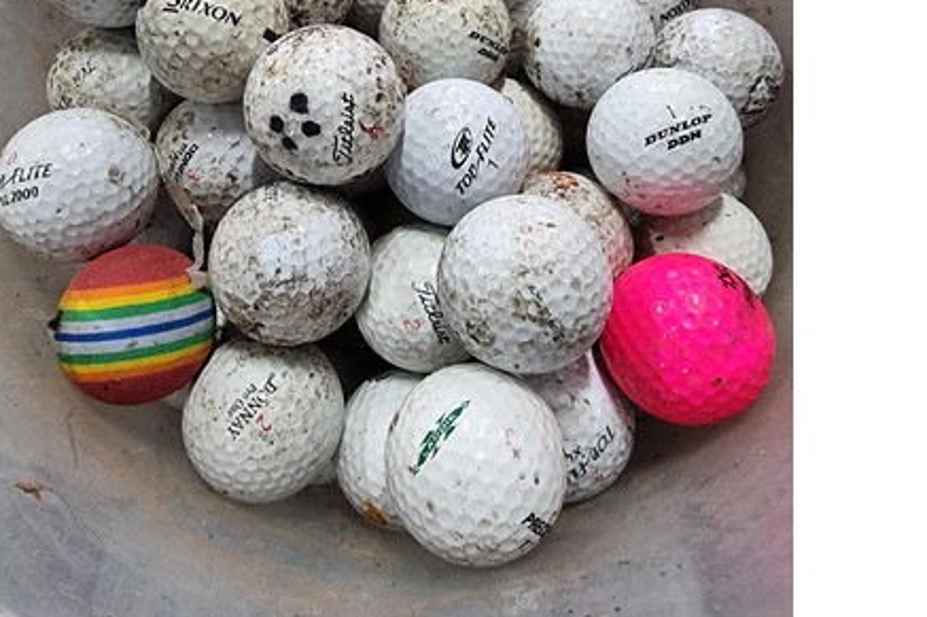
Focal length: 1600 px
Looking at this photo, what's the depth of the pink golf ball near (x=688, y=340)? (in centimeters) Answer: 35.8
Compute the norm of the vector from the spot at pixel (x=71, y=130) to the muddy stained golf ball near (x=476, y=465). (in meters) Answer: 0.125
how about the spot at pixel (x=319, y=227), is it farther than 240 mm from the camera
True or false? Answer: true
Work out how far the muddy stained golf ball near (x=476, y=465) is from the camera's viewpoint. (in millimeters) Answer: 342
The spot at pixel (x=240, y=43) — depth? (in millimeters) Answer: 373
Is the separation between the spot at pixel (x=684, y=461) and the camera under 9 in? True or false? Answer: false
